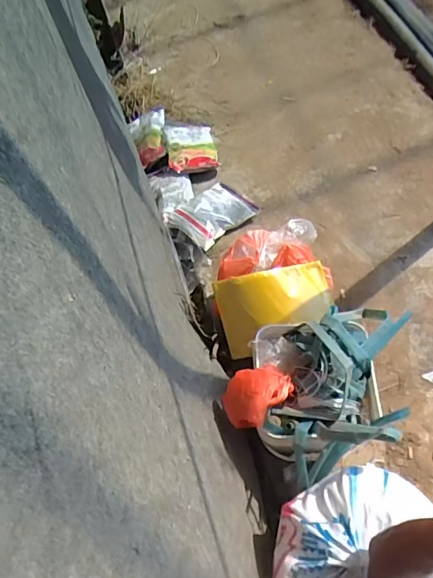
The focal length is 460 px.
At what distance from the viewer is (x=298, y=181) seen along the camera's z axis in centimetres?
149.3

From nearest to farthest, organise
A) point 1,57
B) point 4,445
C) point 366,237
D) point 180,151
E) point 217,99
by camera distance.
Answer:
point 4,445 < point 1,57 < point 366,237 < point 180,151 < point 217,99

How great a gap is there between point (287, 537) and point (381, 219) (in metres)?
0.940

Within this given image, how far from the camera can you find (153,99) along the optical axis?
1.747 m

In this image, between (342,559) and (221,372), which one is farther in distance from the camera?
(221,372)

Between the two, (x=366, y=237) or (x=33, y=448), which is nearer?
(x=33, y=448)

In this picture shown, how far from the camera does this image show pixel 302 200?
4.704 ft

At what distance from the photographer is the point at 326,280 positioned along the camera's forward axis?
115.7 cm

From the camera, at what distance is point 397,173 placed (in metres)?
1.434

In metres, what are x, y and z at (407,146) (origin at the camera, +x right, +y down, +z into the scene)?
(0.616, -0.459, 1.493)

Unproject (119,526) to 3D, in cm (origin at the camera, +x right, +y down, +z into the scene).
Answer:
(-5.7, 14.0, 27.3)

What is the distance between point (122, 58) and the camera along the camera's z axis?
1.946 m

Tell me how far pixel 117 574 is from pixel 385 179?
4.619 feet

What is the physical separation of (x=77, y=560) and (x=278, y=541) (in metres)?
0.701

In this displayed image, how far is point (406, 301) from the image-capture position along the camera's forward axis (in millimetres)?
1245

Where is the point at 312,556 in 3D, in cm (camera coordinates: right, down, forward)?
(14.5, 40.6, 70.2)

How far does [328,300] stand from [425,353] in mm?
304

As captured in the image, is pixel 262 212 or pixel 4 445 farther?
pixel 262 212

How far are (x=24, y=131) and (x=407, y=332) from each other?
1.094m

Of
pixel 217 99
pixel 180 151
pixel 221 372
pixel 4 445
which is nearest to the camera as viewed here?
pixel 4 445

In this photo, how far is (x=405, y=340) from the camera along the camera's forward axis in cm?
121.0

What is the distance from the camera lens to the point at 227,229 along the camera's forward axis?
1.384m

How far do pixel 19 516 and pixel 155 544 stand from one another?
0.613ft
